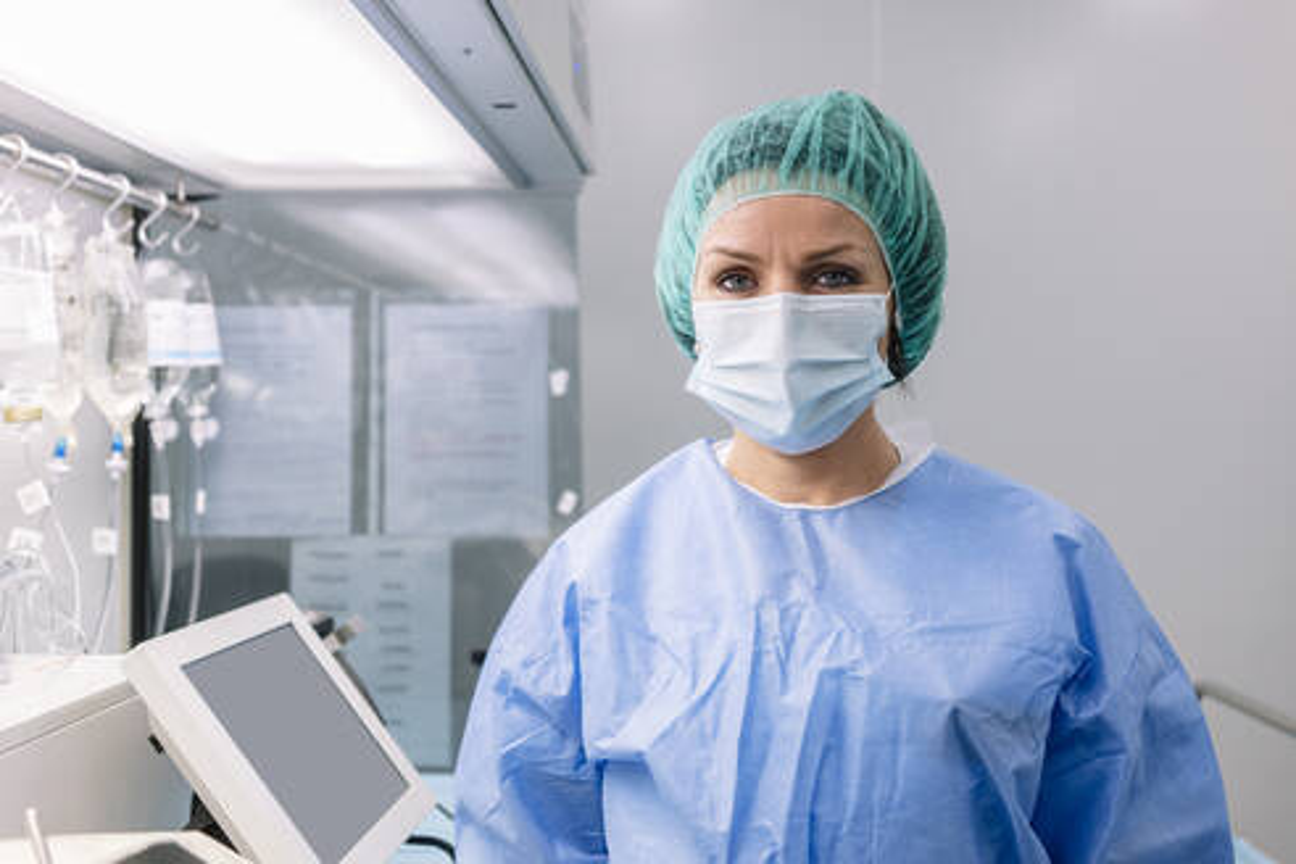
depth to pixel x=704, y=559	0.879 metres.
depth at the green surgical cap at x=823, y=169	0.859 metres.
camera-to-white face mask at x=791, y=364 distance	0.849 metres.
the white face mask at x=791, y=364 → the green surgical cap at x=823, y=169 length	0.138 metres.
